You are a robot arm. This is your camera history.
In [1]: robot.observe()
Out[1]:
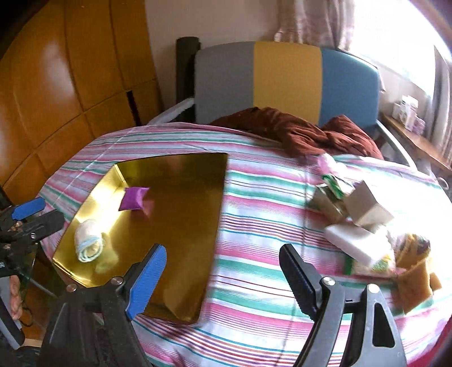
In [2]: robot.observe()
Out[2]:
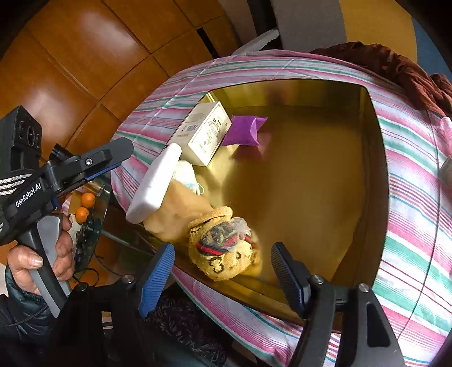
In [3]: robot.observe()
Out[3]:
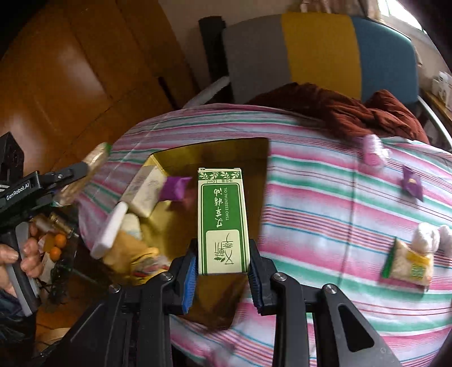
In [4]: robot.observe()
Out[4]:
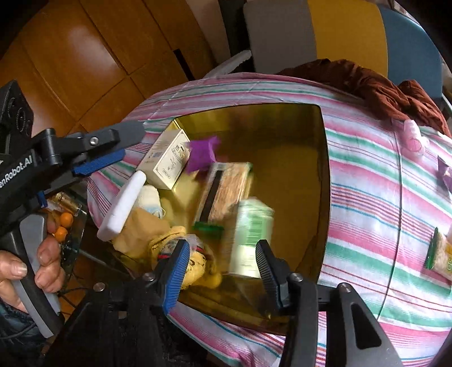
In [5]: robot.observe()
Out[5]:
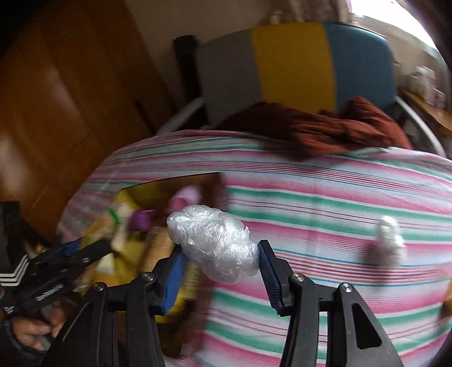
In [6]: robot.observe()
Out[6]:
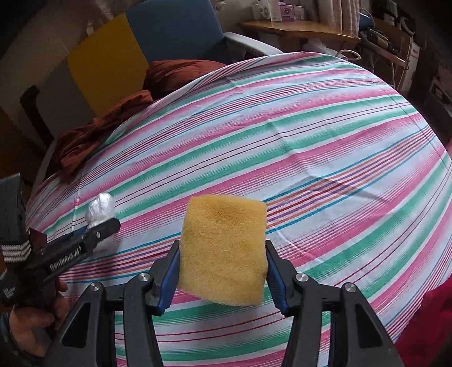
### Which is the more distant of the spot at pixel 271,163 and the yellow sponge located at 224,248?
spot at pixel 271,163

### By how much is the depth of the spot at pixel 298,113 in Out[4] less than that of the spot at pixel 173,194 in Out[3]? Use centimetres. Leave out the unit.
8.1

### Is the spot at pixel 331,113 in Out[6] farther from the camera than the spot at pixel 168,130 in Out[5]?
No.

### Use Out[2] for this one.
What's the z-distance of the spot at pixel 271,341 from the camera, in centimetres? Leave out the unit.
12.5

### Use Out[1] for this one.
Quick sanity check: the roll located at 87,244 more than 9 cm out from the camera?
Yes.

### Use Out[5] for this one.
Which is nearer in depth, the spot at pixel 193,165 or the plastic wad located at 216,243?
plastic wad located at 216,243

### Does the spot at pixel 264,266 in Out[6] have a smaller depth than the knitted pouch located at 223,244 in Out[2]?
Yes.

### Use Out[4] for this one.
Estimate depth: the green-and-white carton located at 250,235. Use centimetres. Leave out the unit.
16.4

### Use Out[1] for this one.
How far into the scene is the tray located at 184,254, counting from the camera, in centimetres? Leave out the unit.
23.9

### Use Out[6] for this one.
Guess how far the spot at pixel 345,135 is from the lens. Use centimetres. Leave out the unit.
17.9

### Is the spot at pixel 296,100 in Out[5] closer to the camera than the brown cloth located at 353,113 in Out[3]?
No.

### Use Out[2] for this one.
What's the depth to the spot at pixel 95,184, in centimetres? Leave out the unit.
44.2

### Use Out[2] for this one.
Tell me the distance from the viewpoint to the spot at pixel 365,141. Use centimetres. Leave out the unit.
16.1

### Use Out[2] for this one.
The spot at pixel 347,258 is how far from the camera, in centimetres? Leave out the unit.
12.9

